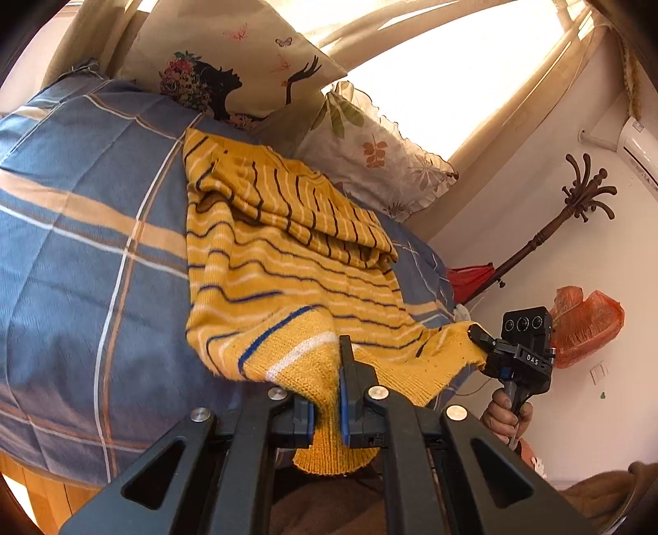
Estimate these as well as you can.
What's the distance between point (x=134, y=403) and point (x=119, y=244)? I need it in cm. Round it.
13 centimetres
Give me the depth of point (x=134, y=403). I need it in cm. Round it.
11 centimetres
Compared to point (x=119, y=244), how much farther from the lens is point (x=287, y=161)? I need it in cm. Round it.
28 centimetres
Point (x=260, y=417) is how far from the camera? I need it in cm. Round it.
7 centimetres
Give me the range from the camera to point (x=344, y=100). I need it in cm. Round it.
44 centimetres
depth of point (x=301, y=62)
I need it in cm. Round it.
31 centimetres
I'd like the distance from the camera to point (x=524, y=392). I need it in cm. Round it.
23 centimetres
